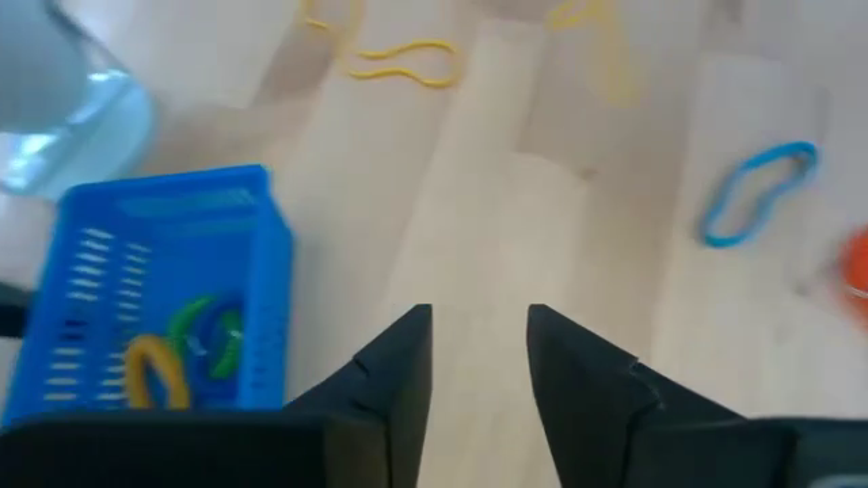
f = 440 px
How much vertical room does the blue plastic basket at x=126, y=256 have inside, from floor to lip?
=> ~55 mm.
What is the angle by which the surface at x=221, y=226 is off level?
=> ~77 deg.
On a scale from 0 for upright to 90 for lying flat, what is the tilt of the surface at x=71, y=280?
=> ~7 deg.
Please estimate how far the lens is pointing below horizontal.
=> ~68 deg.
